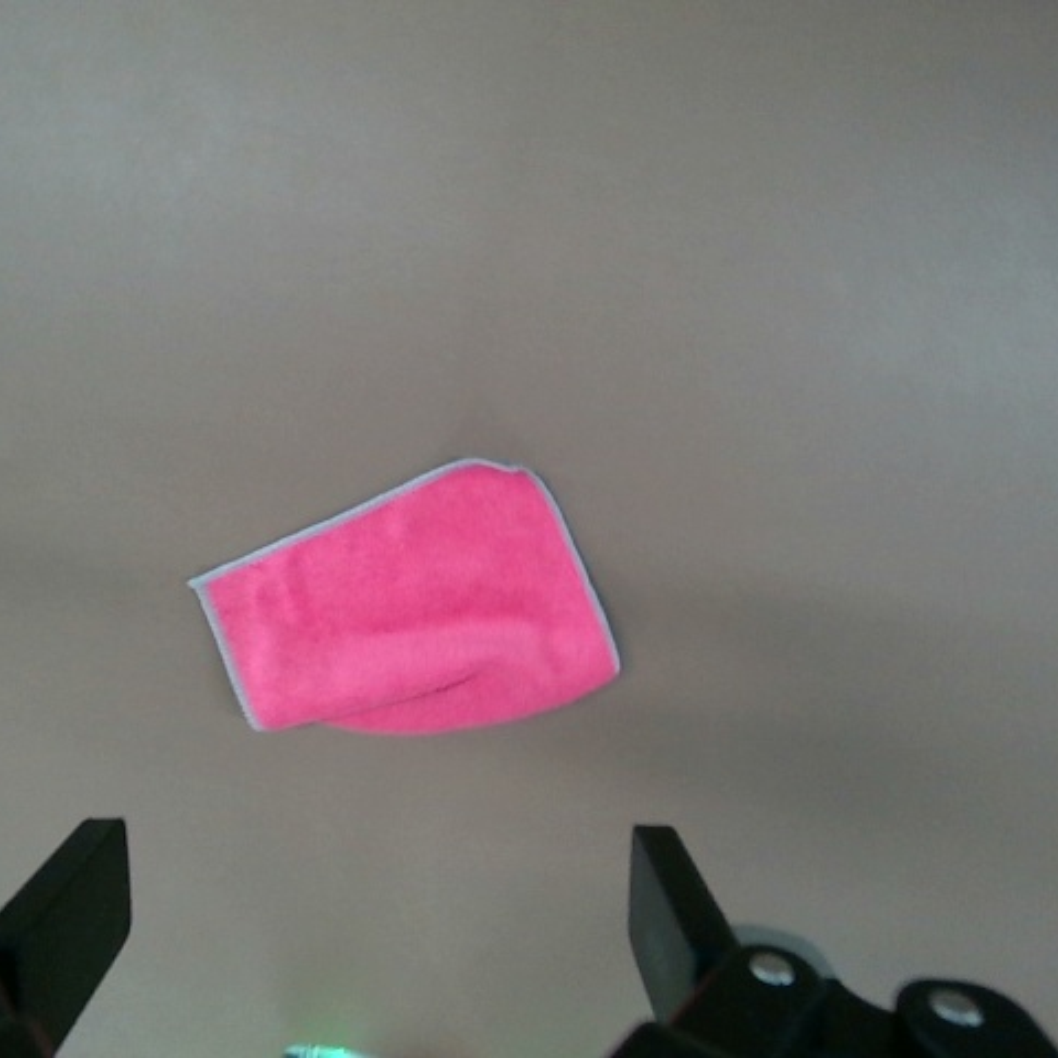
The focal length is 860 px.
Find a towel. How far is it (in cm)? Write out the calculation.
Position in the image: (435, 607)
Opposite edges: (238, 699), (576, 554)
Span in the image = sqrt((576 - 238)^2 + (699 - 554)^2) = 368 px
True span: about 24.2 cm
Depth = focal length * true span / span in the image = 860 * 24.2 / 368 = 56.6 cm
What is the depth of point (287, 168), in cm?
49.7
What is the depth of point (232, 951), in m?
0.61
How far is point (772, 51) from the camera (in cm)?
47.0
